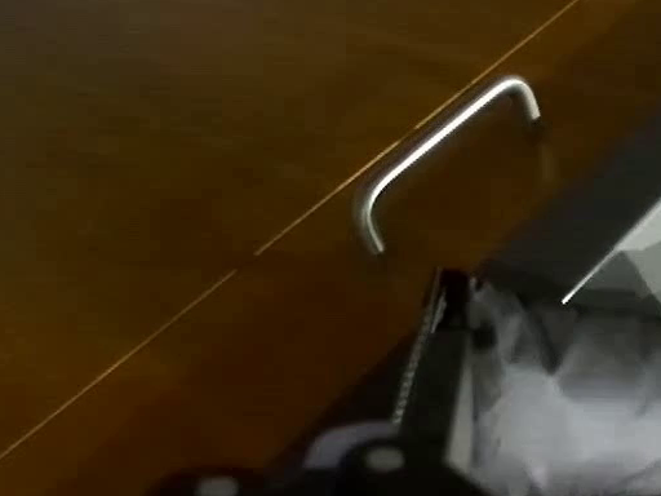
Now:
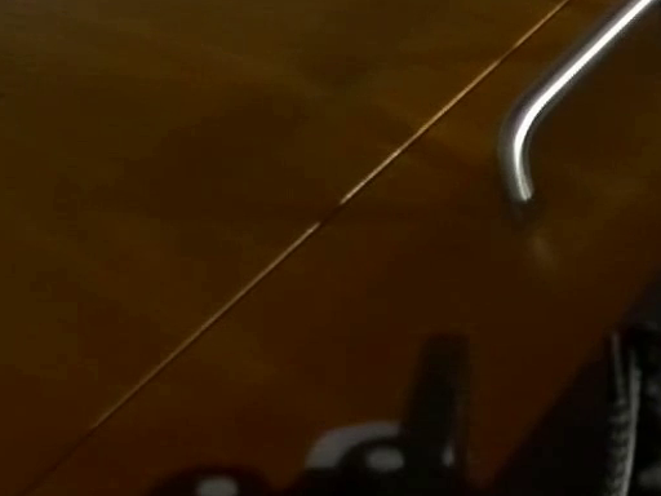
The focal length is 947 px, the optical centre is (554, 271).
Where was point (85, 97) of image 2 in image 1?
[95, 168]
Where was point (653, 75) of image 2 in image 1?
[508, 153]
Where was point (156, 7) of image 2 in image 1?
[163, 92]
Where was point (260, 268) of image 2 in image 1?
[184, 305]
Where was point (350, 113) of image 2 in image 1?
[280, 182]
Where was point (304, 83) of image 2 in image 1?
[253, 157]
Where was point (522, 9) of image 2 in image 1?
[429, 96]
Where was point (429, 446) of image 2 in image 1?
on the gripper
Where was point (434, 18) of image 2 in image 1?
[362, 103]
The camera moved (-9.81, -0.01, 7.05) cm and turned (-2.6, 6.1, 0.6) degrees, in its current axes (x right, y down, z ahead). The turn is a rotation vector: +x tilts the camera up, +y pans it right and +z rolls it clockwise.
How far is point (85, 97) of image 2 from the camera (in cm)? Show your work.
Match in image 1: (95, 168)
Lens distortion: small
Without the rotation = (95, 168) rotated by (2.6, -6.1, -0.6) degrees = (-42, 122)
Parallax in x = -42 - 85 = -127 px
Pixels from centre = -42 - 554 = -596 px
Depth = (focal length * move right - pixels from centre * move ahead) / parallax = (947 * (-9.81) - (-596) * 7.05) / (-127) = (-9290.07 - (-4201.8)) / (-127) = -5088.27 / (-127) = 40.1 cm
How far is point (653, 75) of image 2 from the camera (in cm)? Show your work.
Match in image 1: (508, 153)
Lens distortion: small
Without the rotation = (508, 153) rotated by (2.6, -6.1, -0.6) degrees = (404, 109)
Parallax in x = 404 - 653 = -249 px
Pixels from centre = 404 - 554 = -150 px
Depth = (focal length * move right - pixels from centre * move ahead) / parallax = (947 * (-9.81) - (-150) * 7.05) / (-249) = (-9290.07 - (-1057.5)) / (-249) = -8232.57 / (-249) = 33.1 cm
